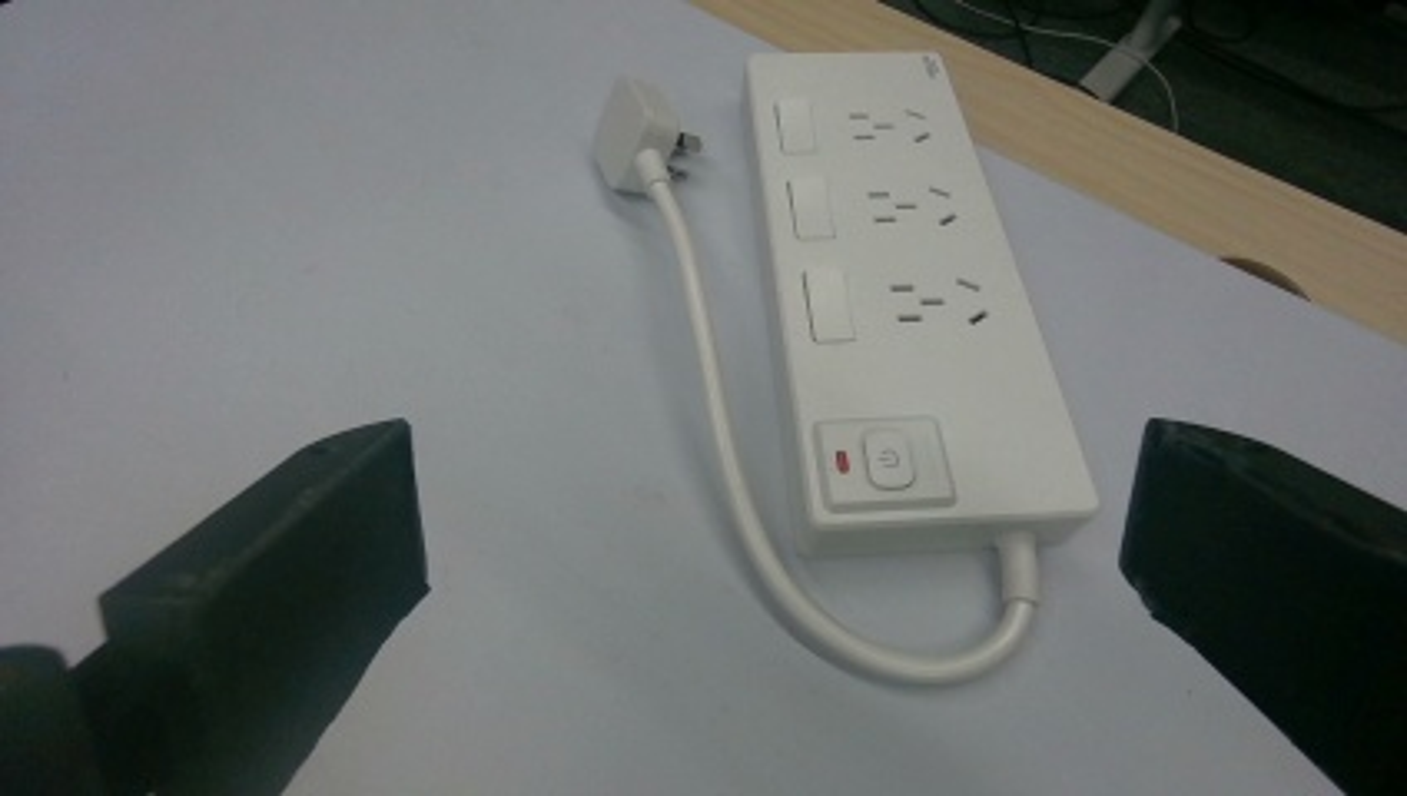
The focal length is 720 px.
Using the camera axes x right, y down, z forward, what are the x, y, z coordinates of the white plug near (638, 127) in centimetres? -> (-2.4, -10.1, 27.1)
Compute the position of the white power strip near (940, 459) relative to the camera in centimetres. Axis convention: x right, y down, z forward. -> (6.9, 1.8, 20.9)
